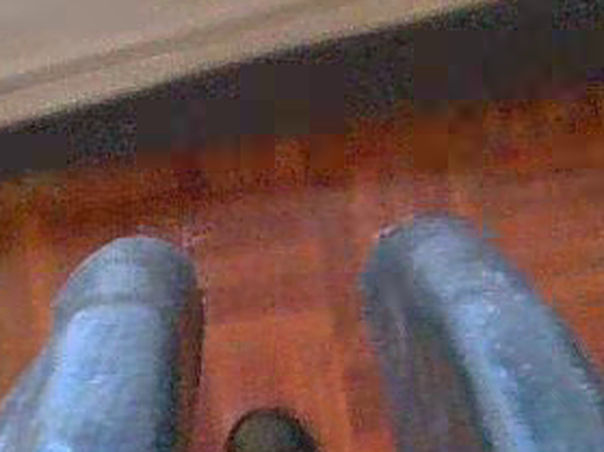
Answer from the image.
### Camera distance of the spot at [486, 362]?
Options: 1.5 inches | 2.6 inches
2.6 inches

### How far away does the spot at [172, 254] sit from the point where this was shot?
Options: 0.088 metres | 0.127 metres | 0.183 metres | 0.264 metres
0.088 metres

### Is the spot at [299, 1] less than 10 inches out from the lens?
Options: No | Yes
No

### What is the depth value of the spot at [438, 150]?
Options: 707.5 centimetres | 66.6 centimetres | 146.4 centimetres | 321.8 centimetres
66.6 centimetres

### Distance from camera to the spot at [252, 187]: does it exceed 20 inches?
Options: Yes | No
Yes

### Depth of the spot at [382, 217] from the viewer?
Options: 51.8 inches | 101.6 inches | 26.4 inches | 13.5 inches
26.4 inches

